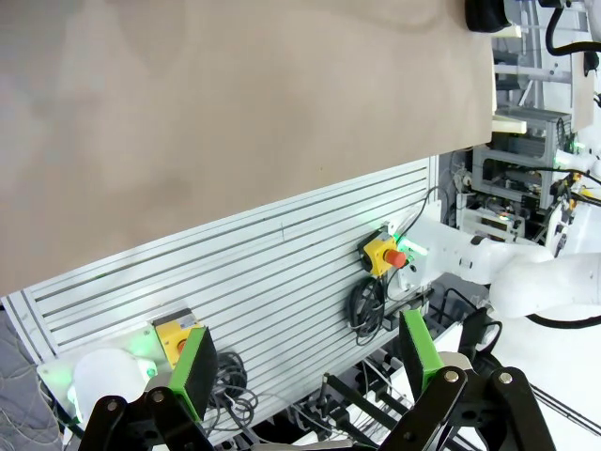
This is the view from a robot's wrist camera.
Between the yellow emergency-stop box @ <385, 252> and the point at <180, 346>, which is nearer the lens? -> point at <180, 346>
What is the distance between the yellow emergency-stop box @ <385, 252> and the point at <280, 168>, measured point to point, in m? -> 0.415
Is it more than 0.8 m from the camera to the point at <373, 14>? True or false? -> False.
What's the range from the camera to the point at <280, 168>, in m? -> 0.458
Camera-to-point at <384, 202> range, in m? -> 0.822
What is the true 3D distance from the point at <527, 196> to the point at <180, 346>, in m? -> 2.546
